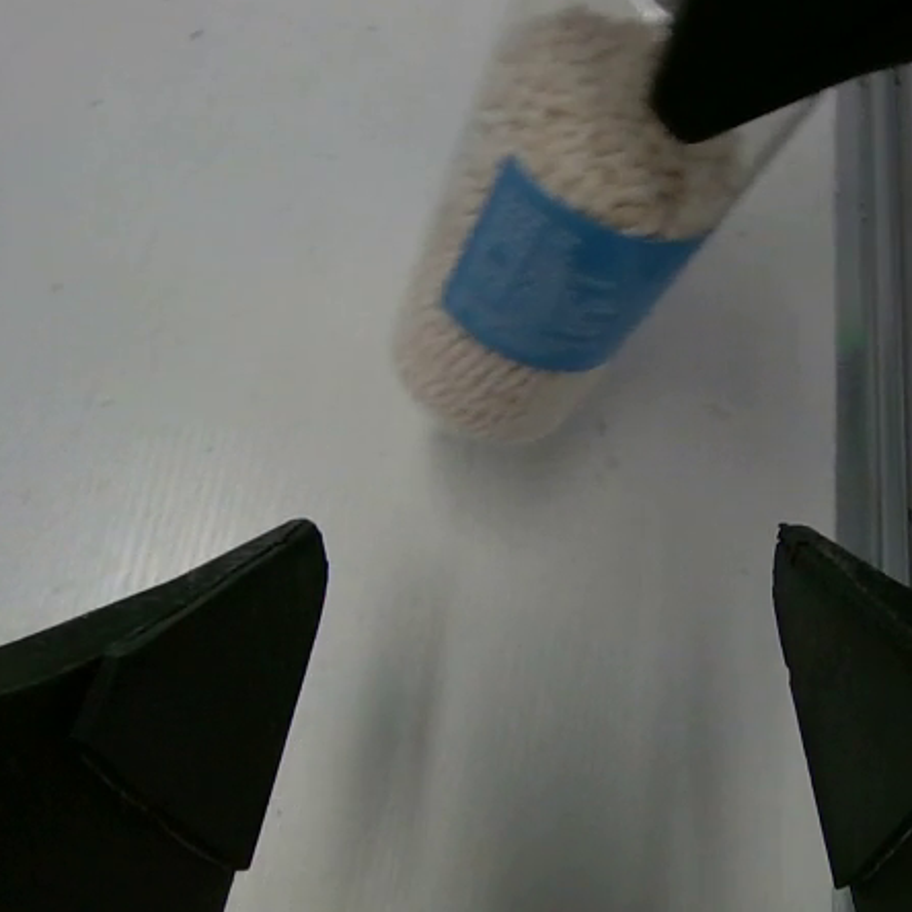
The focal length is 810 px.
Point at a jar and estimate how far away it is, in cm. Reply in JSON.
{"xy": [578, 208], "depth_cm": 15.2}
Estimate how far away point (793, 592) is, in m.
0.134
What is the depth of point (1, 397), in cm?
27.0
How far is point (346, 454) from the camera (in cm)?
29.4
